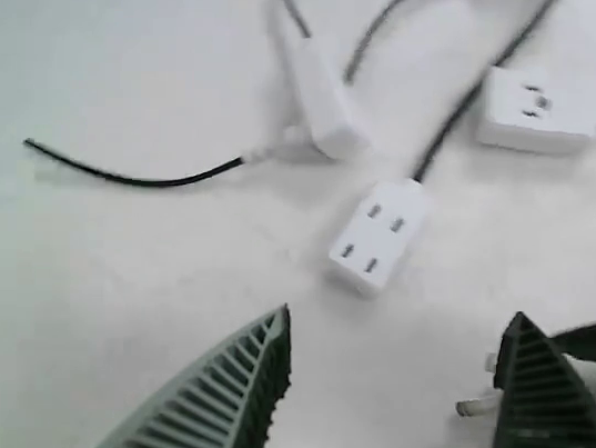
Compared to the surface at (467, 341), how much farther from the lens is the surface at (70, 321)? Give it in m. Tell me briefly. Just about 0.051 metres.
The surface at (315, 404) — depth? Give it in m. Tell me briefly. Around 0.217 metres.
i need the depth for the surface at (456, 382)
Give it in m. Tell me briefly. Approximately 0.206 metres.
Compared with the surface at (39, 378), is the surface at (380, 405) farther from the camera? nope
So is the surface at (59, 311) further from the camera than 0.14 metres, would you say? yep
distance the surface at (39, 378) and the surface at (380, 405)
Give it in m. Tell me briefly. Looks like 0.169 metres.
